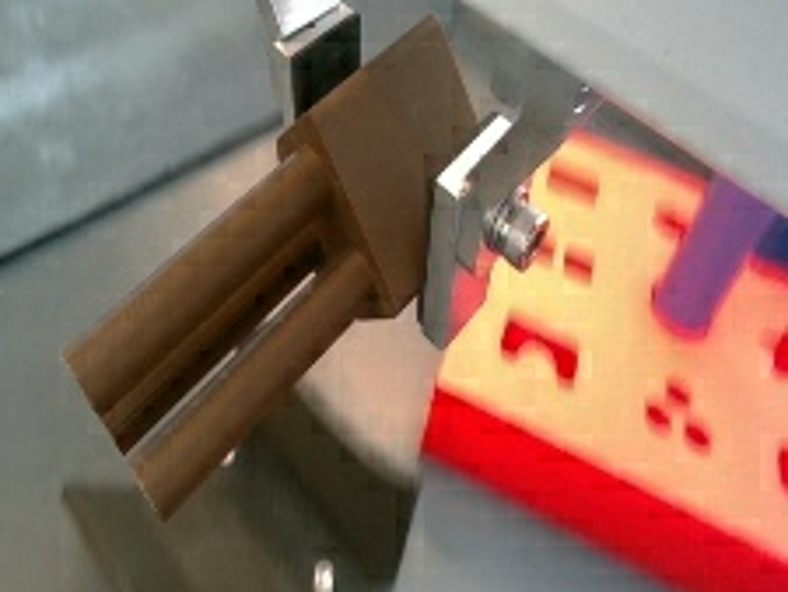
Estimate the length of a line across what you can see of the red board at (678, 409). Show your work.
Real span ≈ 18.9 cm
Edge pixels: (605, 545), (756, 268)
Span in the image = √((756 - 605)² + (545 - 268)²) = 315 px
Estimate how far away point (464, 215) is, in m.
0.108
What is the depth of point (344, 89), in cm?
11.6
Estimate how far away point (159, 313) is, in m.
0.104
